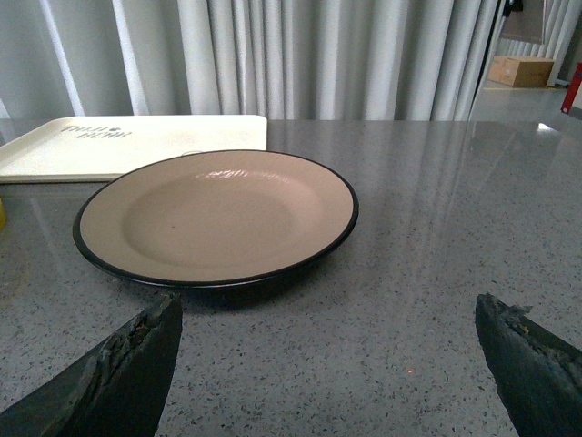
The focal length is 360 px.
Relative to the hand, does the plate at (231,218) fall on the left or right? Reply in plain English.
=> Compared with the jaws, the plate at (231,218) is off to the left.
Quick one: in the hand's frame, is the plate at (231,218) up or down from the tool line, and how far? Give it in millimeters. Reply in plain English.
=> The gripper's vertical error to the plate at (231,218), expressed in its own frame, is 96 millimeters down.
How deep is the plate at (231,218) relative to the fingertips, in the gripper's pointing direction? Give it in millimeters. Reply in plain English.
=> To be level with the plate at (231,218), the gripper must still advance 220 millimeters.
